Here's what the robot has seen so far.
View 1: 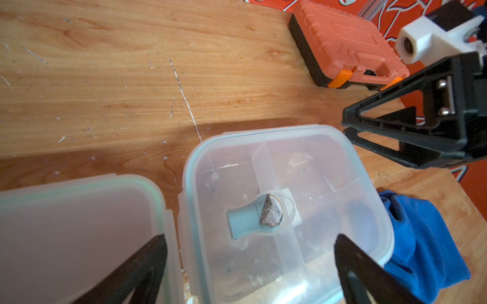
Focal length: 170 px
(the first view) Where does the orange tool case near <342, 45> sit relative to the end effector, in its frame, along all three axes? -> 7.6 in right; 4.1 in up; 12.9 in forward
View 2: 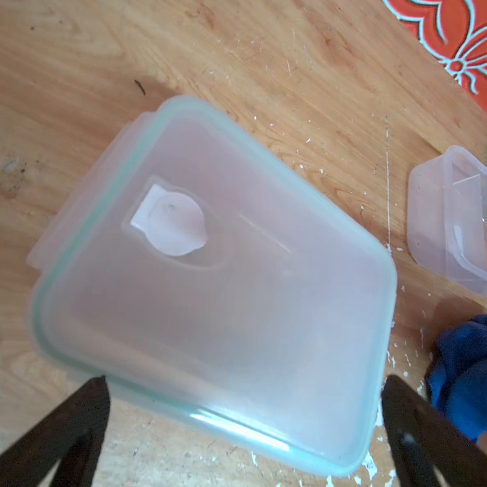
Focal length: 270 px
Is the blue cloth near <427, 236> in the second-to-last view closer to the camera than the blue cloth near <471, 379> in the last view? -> yep
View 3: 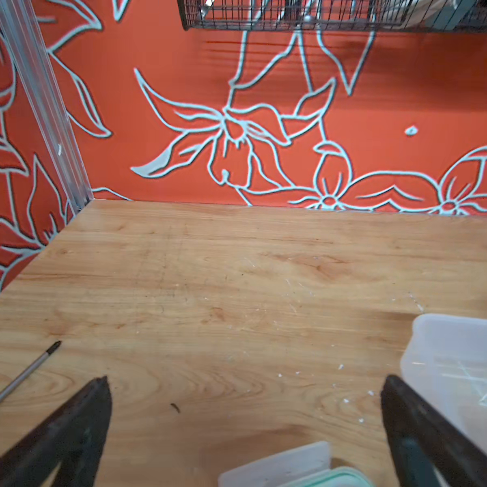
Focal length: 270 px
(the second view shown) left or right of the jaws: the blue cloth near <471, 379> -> right
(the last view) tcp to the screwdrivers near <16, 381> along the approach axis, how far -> 4.5 in
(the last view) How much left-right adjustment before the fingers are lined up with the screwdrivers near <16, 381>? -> 8.6 in left
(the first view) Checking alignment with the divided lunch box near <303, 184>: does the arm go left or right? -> right
